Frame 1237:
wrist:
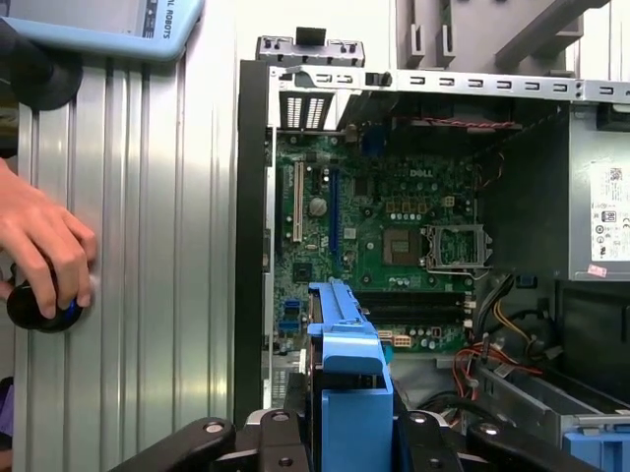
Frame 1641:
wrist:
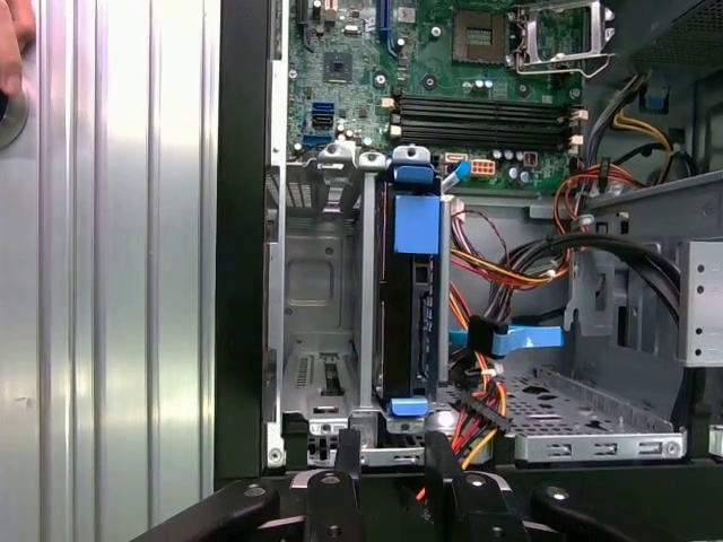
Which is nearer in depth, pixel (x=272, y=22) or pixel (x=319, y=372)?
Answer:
Pixel (x=272, y=22).
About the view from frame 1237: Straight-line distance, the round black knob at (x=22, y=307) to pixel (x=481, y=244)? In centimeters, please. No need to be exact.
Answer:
Approx. 48 centimetres.
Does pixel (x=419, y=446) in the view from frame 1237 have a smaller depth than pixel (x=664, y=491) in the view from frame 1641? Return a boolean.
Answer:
True
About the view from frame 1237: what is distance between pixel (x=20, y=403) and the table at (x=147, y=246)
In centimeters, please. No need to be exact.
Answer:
Approx. 22 centimetres.
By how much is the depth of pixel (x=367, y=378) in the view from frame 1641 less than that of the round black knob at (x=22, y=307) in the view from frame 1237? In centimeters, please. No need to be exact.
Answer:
18 centimetres.
